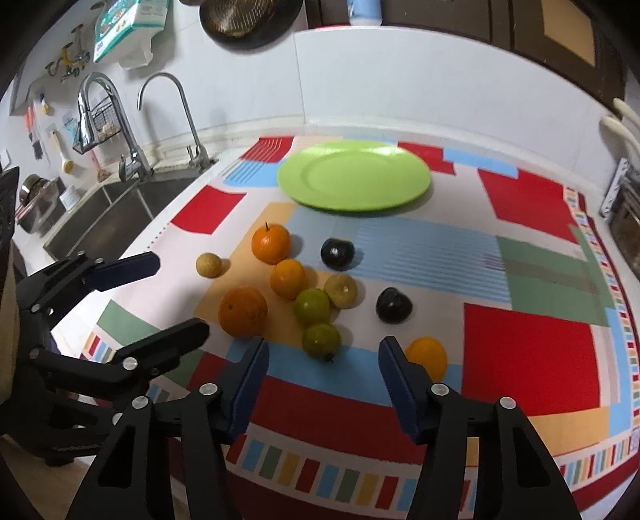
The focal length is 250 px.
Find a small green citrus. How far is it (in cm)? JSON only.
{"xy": [321, 339], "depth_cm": 16.2}
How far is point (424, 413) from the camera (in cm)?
6.7
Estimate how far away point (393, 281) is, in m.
0.22
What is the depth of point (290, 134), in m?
0.45
